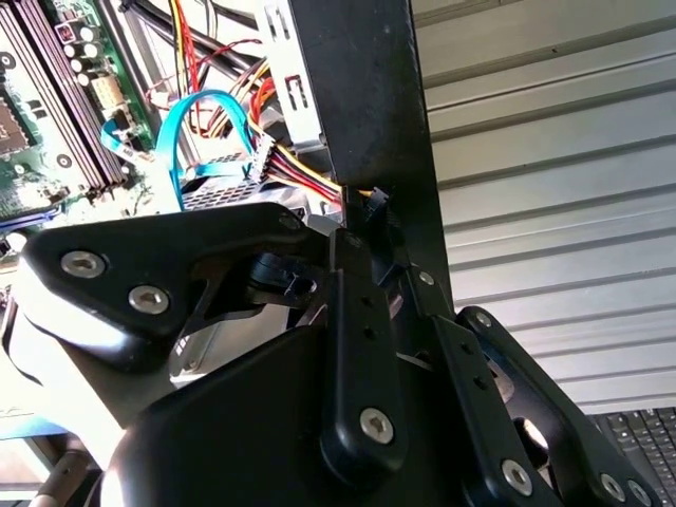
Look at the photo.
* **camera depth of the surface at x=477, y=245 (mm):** 358
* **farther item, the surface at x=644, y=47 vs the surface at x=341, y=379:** surface at x=644, y=47
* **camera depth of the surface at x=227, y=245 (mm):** 96
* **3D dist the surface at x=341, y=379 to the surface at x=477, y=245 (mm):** 312
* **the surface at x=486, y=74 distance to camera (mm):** 290
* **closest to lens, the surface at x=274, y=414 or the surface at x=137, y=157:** surface at x=274, y=414
